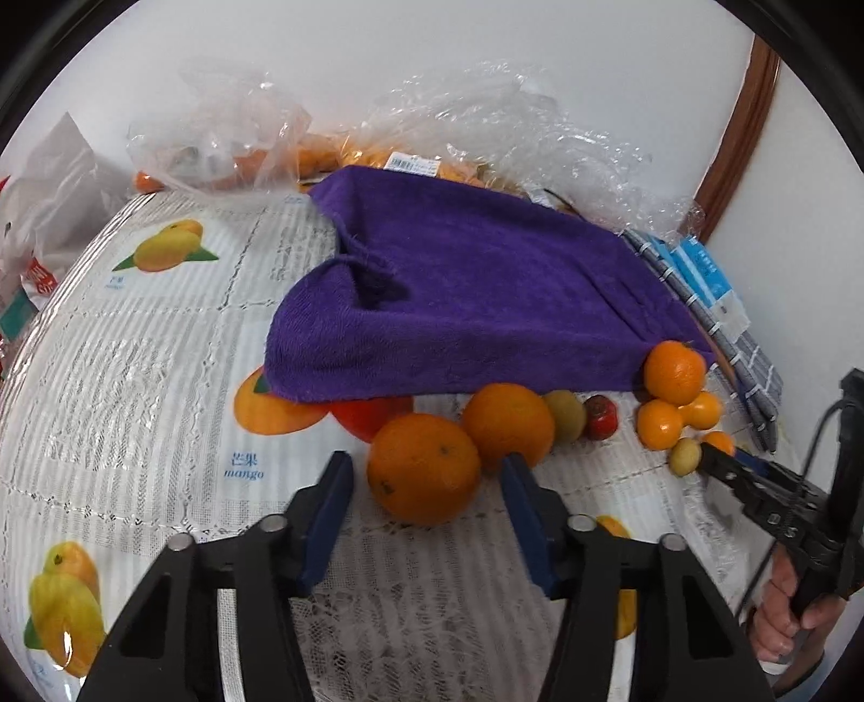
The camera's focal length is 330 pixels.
**Does nudging the round orange seen at (424, 464) on its right side, as the camera sees it, move it farther or closer, relative to the small red fruit seen at (601, 410)?**
farther

**Which would survive longer if the image were gradually cropped from the right: the small red fruit seen at (601, 410) or the round orange seen at (424, 464)?**
the round orange

**To make 'the small red fruit seen at (601, 410) is ___ the camera than the round orange seen at (424, 464)' true, which would you put in the blank, closer to or farther from?**
farther from

